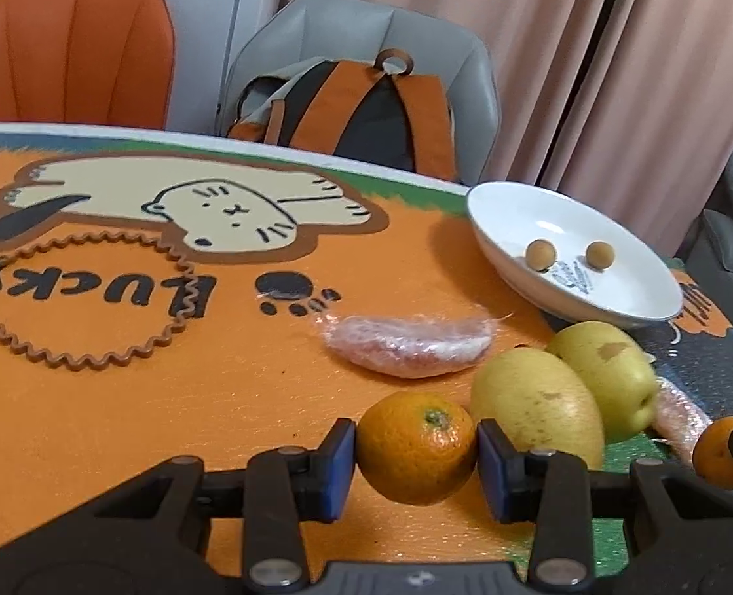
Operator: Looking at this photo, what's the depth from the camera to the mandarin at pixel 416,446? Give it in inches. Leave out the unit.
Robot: 4.9
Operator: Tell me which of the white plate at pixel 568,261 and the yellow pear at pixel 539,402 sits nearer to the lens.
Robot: yellow pear
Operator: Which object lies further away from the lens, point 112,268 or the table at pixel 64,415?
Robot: point 112,268
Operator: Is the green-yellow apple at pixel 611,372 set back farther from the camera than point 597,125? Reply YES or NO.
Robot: NO
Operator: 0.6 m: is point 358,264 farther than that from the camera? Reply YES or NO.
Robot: NO
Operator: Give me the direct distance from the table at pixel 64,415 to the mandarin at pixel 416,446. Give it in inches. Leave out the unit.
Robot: 6.6
